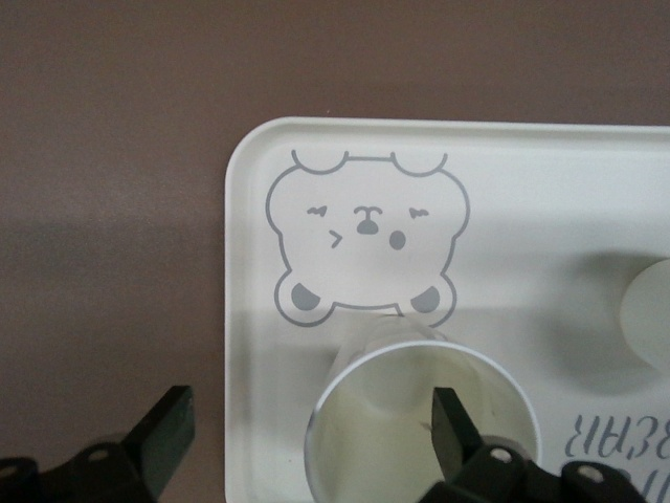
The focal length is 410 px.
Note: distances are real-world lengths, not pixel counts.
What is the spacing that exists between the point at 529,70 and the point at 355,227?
4.71 inches

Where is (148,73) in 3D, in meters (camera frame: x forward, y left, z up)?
(0.208, 0.098, 0.094)

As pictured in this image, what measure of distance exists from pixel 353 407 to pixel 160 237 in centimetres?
13.4

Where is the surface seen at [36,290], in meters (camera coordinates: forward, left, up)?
(0.216, 0.162, -0.019)

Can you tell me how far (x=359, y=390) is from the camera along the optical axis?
211mm

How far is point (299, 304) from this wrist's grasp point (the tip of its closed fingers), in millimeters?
61

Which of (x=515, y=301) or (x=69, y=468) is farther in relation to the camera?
(x=515, y=301)

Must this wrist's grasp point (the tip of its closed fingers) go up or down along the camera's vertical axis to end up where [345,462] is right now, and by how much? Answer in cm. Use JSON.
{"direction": "down", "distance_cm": 2.6}

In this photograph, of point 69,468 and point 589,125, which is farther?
point 589,125

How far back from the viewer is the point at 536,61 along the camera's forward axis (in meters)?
0.205

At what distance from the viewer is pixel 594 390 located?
8.40 inches

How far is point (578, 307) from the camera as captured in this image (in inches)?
8.28

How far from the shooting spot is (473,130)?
20.1 centimetres

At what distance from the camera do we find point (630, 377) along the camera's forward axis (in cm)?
21.3

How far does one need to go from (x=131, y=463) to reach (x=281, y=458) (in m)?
0.126

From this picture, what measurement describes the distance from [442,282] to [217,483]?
0.165 meters

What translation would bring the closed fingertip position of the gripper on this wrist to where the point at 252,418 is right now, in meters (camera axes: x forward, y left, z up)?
(0.050, 0.035, -0.024)

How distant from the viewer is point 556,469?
0.710 ft

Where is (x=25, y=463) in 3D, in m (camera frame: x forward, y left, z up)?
(0.105, 0.081, -0.054)

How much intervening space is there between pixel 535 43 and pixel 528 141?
51 millimetres

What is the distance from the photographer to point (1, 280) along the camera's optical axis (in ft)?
0.708

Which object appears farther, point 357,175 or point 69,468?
point 357,175

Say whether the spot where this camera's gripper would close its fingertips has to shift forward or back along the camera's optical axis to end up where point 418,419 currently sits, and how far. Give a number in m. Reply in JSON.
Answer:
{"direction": "forward", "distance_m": 0.042}

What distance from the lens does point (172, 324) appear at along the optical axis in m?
0.216
